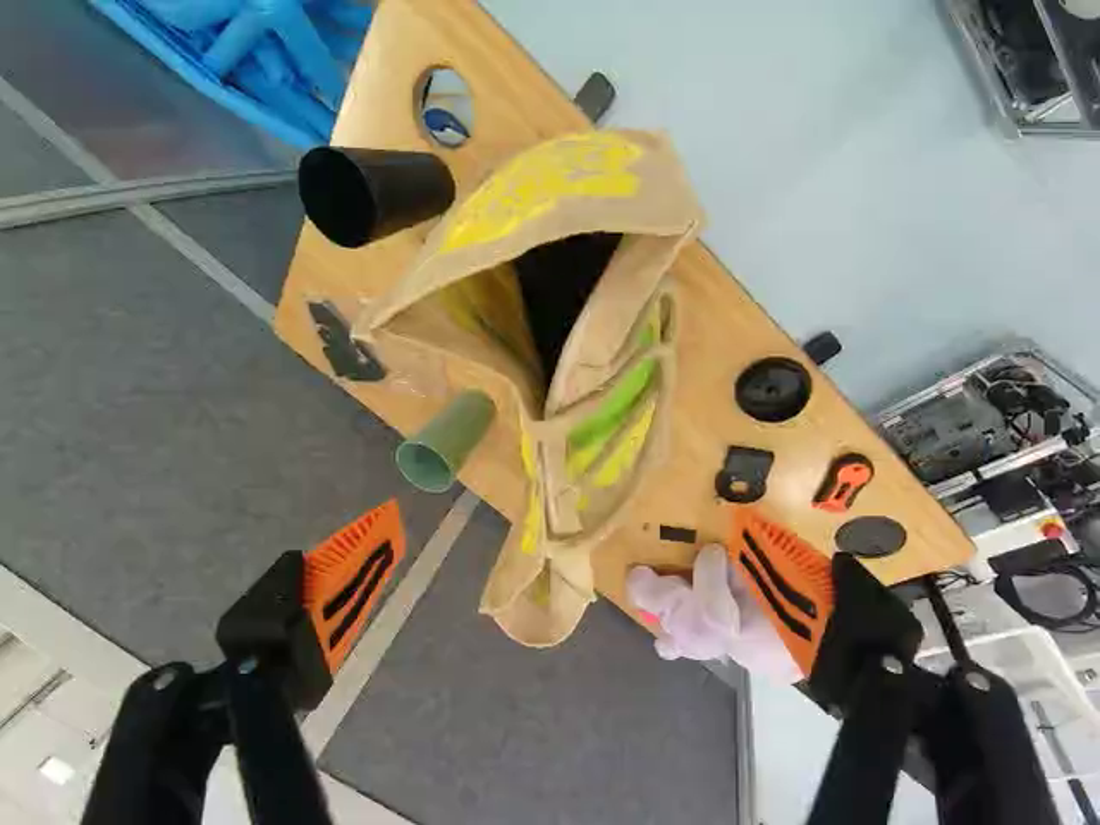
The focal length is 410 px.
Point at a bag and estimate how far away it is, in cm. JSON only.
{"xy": [537, 287], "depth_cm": 53.0}
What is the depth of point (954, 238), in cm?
94.2
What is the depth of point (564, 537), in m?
0.406
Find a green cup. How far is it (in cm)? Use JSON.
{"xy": [425, 471], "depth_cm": 62.1}
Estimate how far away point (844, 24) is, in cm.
80.8
